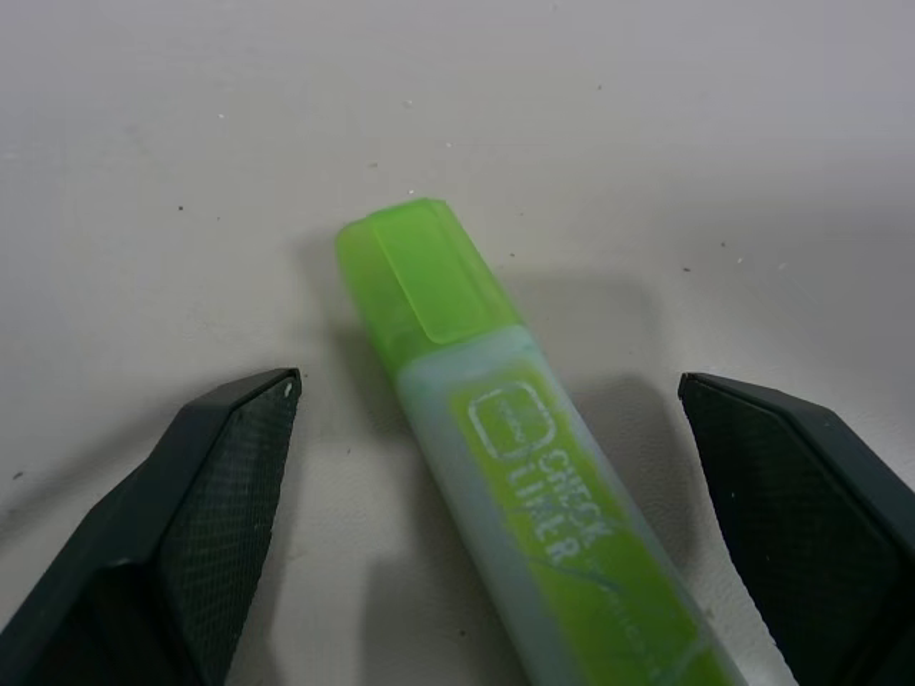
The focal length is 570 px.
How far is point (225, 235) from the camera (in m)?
0.12
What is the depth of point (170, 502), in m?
0.06
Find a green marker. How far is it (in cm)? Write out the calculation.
Pixel: (508, 502)
Opposite edges: (452, 513), (587, 430)
Apparent span = √((587 − 452)² + (513 − 430)²) = 158 px
Actual span ≈ 2.3 cm
Distance from the camera = focal length × actual span / apparent span = 570 × 2.3 / 158 = 8.3 cm
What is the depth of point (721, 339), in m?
0.11
